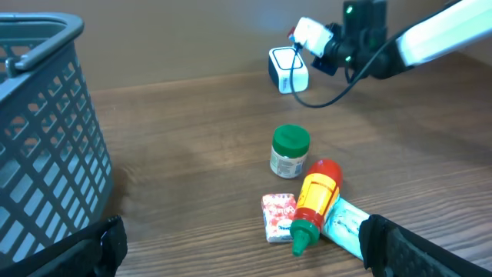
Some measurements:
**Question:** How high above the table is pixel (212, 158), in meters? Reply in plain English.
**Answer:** Relative to the table, the height of pixel (212, 158) is 0.000 metres.

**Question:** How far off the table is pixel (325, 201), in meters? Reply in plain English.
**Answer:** Pixel (325, 201) is 0.057 metres above the table.

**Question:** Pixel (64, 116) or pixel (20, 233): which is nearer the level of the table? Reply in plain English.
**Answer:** Of pixel (64, 116) and pixel (20, 233), pixel (20, 233) is lower.

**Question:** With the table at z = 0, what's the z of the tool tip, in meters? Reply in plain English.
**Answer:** The fingertips are 0.289 metres off the table.

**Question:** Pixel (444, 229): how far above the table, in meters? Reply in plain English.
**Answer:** Pixel (444, 229) is 0.000 metres above the table.

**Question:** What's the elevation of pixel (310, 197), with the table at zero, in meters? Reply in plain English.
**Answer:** Pixel (310, 197) is 0.060 metres above the table.

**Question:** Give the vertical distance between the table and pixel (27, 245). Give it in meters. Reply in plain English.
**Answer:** Measured up from the table, pixel (27, 245) is at 0.142 metres.

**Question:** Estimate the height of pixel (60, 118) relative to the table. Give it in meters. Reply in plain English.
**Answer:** Pixel (60, 118) is 0.204 metres above the table.

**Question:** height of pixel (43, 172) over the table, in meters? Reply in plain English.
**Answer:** Measured up from the table, pixel (43, 172) is at 0.180 metres.

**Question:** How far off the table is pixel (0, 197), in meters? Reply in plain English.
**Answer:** Measured up from the table, pixel (0, 197) is at 0.204 metres.

